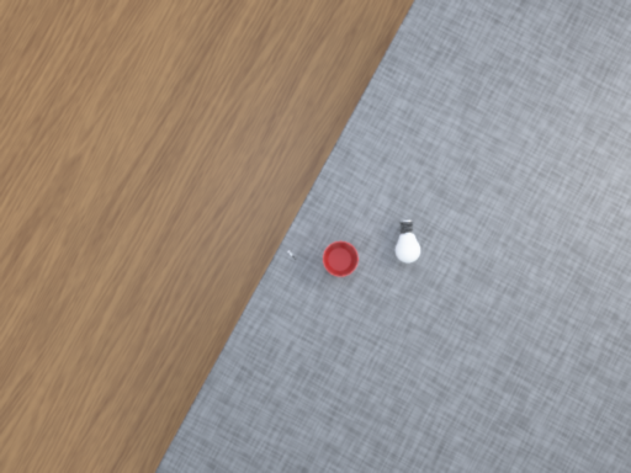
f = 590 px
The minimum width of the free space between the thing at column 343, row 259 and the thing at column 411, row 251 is 72 millimeters.
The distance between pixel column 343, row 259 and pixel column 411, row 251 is 127 millimeters.
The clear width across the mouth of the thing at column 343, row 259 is 61 millimeters.
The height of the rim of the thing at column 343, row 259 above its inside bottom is 42 millimeters.
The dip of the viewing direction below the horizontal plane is 86 degrees.
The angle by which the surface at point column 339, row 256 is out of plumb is 89 degrees.
